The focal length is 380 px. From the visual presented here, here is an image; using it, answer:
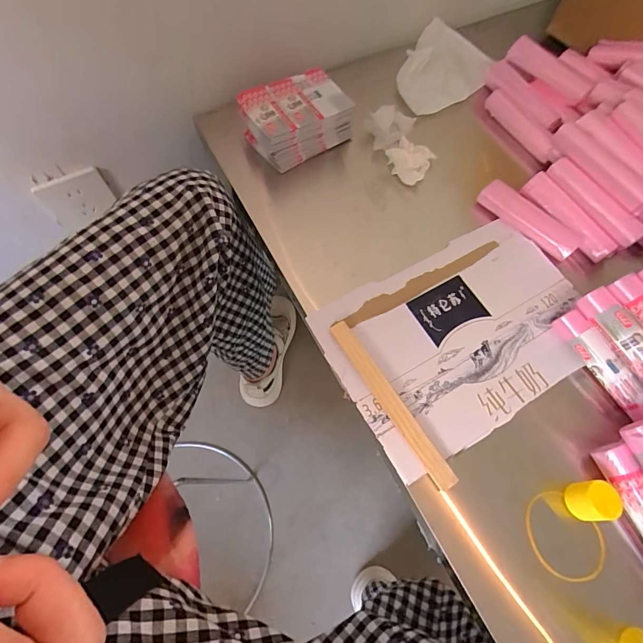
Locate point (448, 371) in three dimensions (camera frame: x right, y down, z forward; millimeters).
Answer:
(124, 49, 371)

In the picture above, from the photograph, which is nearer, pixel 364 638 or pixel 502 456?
pixel 364 638

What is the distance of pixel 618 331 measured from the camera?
34.9 centimetres

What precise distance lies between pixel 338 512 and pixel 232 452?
0.790 feet

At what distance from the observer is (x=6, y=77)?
374mm

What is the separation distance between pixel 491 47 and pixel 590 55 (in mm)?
268

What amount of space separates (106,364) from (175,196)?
0.17 metres

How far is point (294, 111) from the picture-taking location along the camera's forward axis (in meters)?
0.45

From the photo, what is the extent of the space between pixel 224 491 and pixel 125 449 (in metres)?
0.44

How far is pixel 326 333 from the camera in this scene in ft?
1.23

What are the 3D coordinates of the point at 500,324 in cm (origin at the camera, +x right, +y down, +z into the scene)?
(18.6, 0.3, 39.5)

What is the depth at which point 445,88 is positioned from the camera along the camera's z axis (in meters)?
0.53

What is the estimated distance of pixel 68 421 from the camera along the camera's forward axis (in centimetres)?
31.2

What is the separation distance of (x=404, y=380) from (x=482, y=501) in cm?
16.1

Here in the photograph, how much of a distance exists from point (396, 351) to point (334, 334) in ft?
0.21

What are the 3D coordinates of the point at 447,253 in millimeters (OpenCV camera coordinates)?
(141, -76, 427)

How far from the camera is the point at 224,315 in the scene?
1.616ft

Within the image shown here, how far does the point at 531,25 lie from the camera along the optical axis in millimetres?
733

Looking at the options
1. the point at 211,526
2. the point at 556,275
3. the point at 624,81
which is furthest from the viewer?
the point at 211,526

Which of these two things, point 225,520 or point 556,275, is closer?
point 556,275

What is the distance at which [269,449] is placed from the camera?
779 mm

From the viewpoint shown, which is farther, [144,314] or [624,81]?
[624,81]

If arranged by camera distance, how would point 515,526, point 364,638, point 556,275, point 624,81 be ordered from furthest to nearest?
point 624,81, point 556,275, point 515,526, point 364,638
